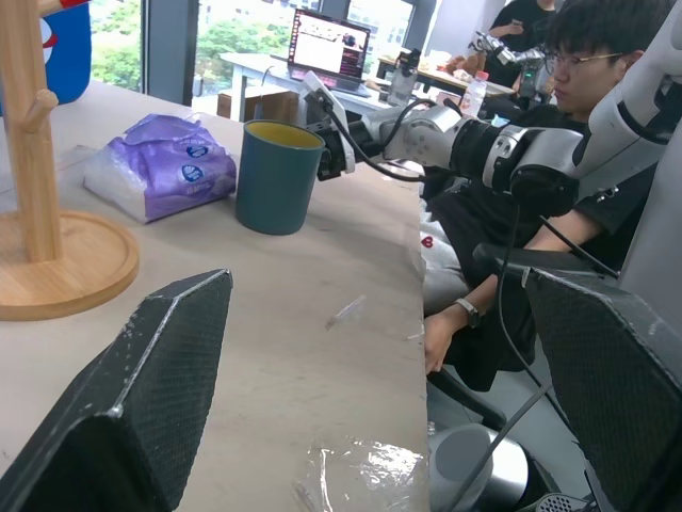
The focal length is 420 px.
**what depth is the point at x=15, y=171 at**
About 9.9 inches

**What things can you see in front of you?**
I can see a cup, a purple tissue pack, a wooden stand, a robot arm, a laptop, bottles and people.

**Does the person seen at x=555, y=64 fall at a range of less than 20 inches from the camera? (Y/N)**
N

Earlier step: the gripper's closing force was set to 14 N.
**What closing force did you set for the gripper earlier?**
I set the gripper's closing force to 14 N.

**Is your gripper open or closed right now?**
It is open.

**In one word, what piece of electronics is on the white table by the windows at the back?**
Laptop

